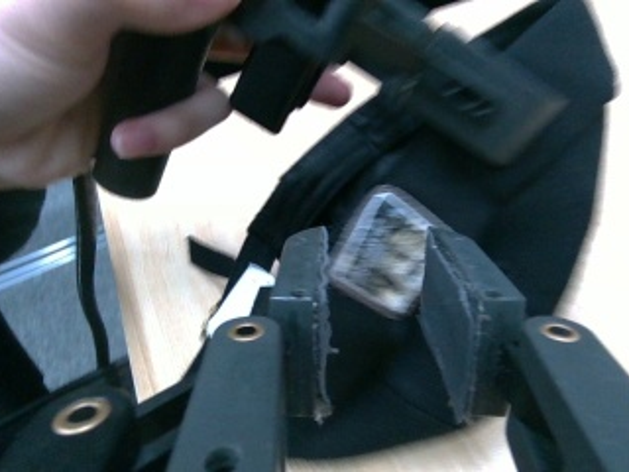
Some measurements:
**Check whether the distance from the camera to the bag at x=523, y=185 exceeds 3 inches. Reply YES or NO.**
YES

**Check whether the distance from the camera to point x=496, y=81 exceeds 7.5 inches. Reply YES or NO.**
NO

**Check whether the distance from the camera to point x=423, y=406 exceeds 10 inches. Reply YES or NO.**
NO

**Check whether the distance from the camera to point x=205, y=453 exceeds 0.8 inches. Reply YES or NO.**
YES

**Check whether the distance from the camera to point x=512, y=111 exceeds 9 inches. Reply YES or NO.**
NO

